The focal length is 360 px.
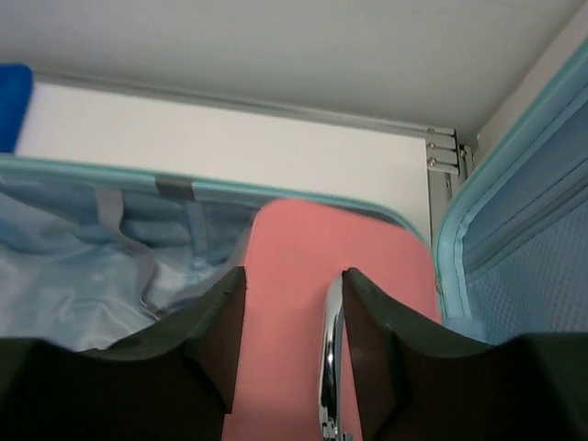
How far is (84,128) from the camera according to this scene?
477mm

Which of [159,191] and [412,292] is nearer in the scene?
[412,292]

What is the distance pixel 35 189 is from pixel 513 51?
55.2cm

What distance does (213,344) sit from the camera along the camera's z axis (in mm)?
93

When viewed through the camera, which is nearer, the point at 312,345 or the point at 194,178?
the point at 312,345

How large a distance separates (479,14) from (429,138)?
16.3 centimetres

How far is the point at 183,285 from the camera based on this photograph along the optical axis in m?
0.35

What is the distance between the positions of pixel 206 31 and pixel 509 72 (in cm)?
41.0

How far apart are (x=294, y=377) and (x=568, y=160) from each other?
19.6cm

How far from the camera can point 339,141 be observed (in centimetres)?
49.1

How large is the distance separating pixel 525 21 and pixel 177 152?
0.45m

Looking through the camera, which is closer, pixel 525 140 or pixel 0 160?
pixel 525 140

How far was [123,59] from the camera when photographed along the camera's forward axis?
1.777 feet

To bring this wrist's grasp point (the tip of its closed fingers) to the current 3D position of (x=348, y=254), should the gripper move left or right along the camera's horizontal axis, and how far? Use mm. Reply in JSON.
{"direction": "right", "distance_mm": 32}

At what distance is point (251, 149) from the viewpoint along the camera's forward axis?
0.47 meters

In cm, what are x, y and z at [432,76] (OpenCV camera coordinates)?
(18.1, -20.5, 49.5)

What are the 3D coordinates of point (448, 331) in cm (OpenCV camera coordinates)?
(3.5, 2.5, 8.5)

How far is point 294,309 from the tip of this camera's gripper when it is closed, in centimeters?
4.9

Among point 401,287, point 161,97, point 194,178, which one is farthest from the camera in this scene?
point 161,97

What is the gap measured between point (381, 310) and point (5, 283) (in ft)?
1.29

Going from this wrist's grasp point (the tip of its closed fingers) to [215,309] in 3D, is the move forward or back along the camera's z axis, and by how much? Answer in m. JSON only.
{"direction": "back", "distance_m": 0.049}

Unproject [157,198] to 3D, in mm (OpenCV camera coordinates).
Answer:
(-121, -22, 304)

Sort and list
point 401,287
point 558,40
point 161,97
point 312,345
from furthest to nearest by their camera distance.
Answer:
point 161,97
point 558,40
point 401,287
point 312,345

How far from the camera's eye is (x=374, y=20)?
0.45m

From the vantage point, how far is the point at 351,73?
51.0 centimetres

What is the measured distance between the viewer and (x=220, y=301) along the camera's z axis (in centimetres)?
10.6

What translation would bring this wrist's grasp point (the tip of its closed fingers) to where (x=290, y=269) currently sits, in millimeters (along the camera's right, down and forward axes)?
(-3, 4, 55)
